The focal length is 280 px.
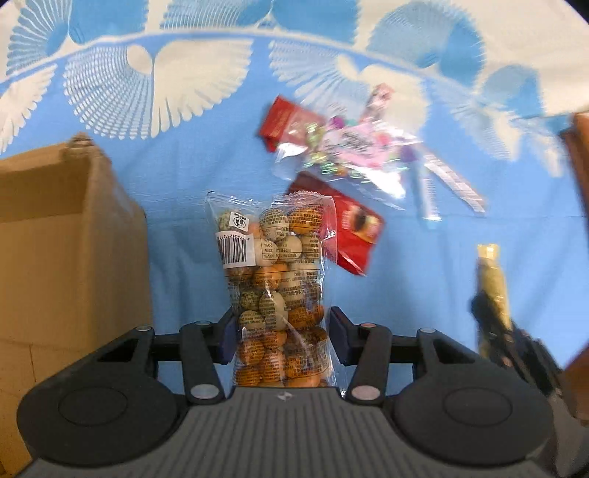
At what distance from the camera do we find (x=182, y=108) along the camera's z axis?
28.2cm

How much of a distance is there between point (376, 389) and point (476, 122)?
0.54 metres

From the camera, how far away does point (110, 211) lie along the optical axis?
0.15 metres

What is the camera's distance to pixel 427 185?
31.5 centimetres

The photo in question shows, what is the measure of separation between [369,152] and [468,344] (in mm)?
265

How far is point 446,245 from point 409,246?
0.06 metres

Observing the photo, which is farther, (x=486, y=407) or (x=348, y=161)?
(x=348, y=161)

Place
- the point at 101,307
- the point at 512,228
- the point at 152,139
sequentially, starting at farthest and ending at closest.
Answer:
the point at 512,228 > the point at 152,139 > the point at 101,307

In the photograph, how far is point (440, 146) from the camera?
0.35 m

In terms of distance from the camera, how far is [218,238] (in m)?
0.14

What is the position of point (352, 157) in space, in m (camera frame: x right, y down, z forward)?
(0.068, -0.091, 0.269)

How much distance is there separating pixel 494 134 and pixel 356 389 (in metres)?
0.57

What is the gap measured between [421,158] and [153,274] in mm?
351

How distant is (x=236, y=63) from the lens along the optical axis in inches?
11.75

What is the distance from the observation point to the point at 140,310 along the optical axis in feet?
0.63

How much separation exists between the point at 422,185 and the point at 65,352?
17.13 inches

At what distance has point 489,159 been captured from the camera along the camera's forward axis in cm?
36.7

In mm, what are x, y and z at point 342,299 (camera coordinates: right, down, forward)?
(54, 52, 262)

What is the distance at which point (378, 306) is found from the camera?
0.874 feet

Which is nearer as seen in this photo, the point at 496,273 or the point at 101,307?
the point at 101,307

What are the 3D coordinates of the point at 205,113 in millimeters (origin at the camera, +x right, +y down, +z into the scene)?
(-96, -155, 285)

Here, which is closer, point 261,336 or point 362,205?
point 261,336

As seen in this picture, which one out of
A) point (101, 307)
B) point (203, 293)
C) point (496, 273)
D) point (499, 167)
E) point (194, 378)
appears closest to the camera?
point (194, 378)
